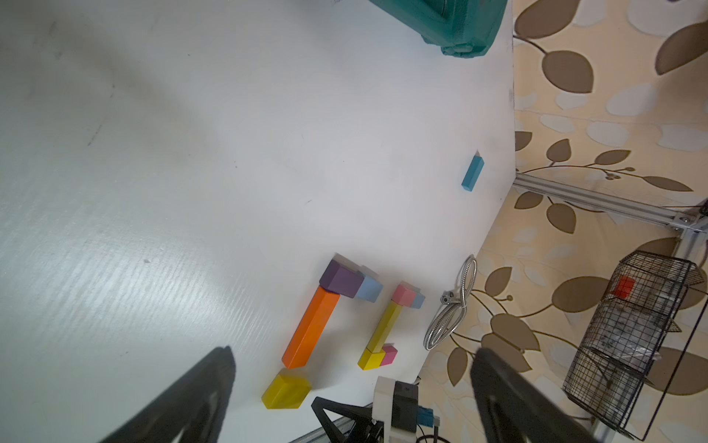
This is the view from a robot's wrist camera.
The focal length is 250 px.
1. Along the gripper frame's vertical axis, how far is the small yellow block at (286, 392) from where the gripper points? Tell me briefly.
Moving 20.1 cm down aligns it.
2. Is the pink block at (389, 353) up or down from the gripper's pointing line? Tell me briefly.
You'd move down.
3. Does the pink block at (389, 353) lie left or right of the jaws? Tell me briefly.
Right.
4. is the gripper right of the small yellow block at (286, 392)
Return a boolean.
True
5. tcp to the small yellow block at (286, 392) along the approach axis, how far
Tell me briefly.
Approximately 10.5 cm.
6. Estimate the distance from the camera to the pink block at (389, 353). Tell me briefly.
I'd say 48.0 cm.
